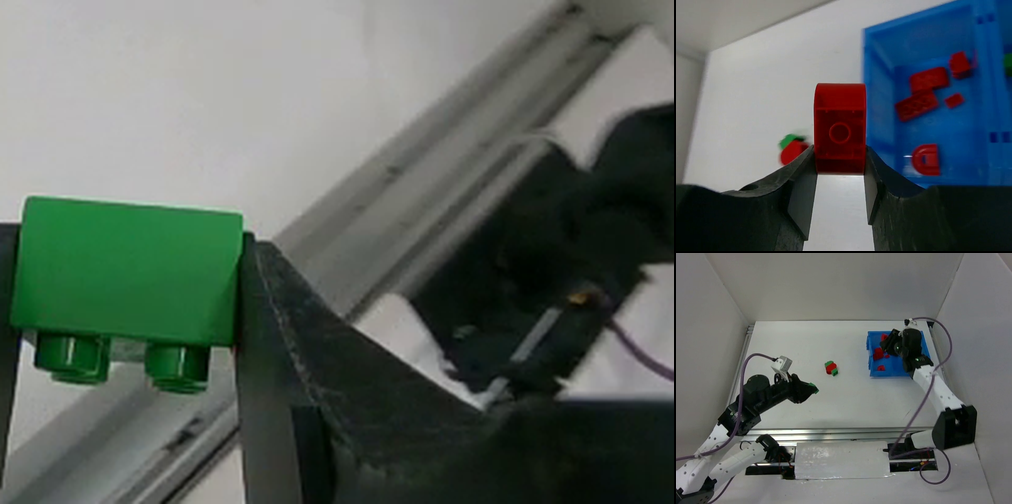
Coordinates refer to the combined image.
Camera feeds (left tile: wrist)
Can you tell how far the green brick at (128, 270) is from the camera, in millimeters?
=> Maybe 134 mm.
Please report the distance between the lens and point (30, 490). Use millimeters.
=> Looks like 424 mm.
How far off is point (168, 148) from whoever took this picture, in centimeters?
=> Roughly 51.3 cm.
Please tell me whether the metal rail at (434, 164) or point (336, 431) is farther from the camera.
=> It would be the metal rail at (434, 164).
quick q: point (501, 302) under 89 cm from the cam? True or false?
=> True.
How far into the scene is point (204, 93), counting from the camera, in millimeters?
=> 538 mm or so.
